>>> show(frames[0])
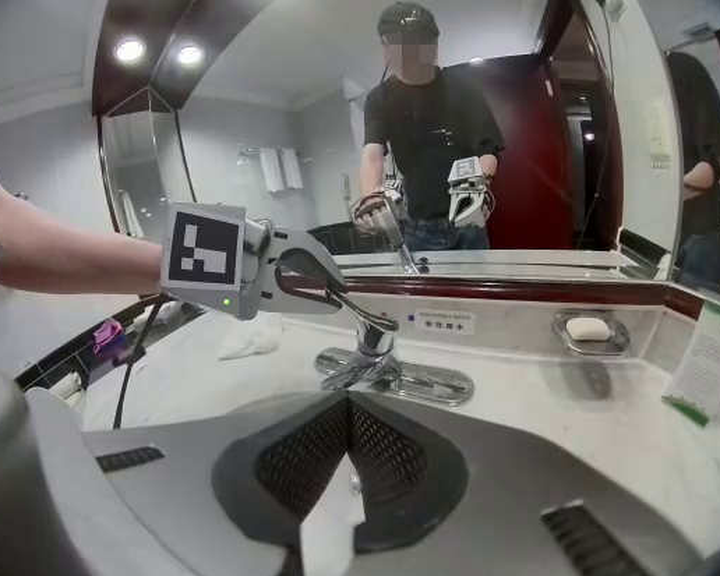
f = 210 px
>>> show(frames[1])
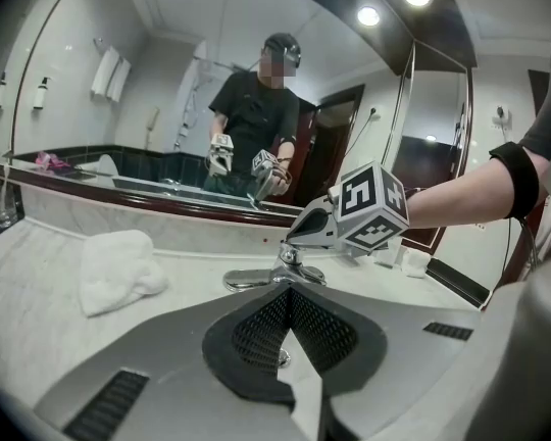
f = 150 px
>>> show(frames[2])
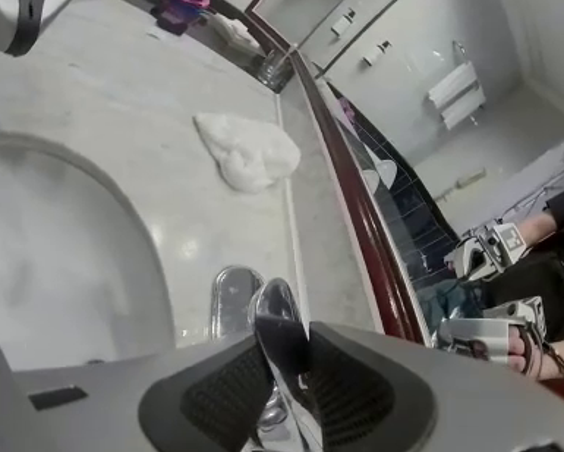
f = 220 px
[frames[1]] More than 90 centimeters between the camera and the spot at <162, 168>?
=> Yes.
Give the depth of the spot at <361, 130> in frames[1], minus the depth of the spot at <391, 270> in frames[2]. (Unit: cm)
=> 74.6 centimeters.
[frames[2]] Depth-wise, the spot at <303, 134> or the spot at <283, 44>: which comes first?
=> The spot at <303, 134>.
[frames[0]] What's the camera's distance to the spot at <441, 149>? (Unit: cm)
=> 73.1 centimeters.
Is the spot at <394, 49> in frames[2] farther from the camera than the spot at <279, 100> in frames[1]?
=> Yes.
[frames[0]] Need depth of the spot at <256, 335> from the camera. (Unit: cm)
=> 44.5 centimeters.
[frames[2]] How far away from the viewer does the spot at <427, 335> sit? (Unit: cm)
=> 16.2 centimeters.
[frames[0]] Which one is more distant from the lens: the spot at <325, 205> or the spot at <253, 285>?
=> The spot at <325, 205>.
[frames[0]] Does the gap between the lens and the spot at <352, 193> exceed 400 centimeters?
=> No.
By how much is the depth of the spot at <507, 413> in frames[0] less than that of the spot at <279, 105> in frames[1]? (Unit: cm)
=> 58.5 centimeters.
